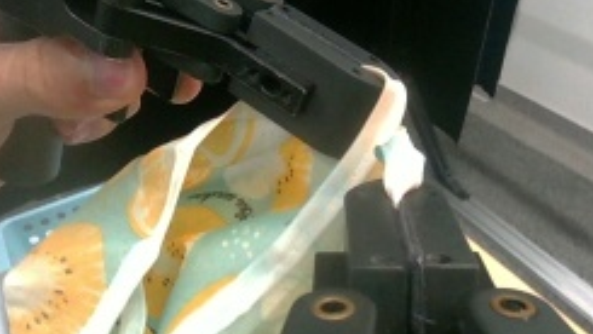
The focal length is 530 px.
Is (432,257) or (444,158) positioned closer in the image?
(432,257)

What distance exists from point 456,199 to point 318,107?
148.3 cm

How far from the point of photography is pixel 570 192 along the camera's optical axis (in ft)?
5.050

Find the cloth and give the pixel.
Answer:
(194, 231)

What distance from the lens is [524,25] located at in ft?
5.710

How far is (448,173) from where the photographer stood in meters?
1.586

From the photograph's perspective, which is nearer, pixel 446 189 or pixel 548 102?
pixel 446 189

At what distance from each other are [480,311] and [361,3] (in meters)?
1.575

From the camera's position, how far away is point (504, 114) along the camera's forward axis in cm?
186.7

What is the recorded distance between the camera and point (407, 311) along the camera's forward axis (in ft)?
0.253

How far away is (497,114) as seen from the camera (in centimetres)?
186.9

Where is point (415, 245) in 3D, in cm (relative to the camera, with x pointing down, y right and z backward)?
(1.2, 1.9, -8.1)

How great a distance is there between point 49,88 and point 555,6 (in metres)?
1.786

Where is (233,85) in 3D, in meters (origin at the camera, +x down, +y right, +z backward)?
(-0.021, -0.016, -0.141)

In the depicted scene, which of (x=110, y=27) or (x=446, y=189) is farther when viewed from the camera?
(x=446, y=189)

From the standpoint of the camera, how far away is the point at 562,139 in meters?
1.736

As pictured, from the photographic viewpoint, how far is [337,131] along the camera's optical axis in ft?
0.423

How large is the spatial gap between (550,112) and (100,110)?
6.132 ft
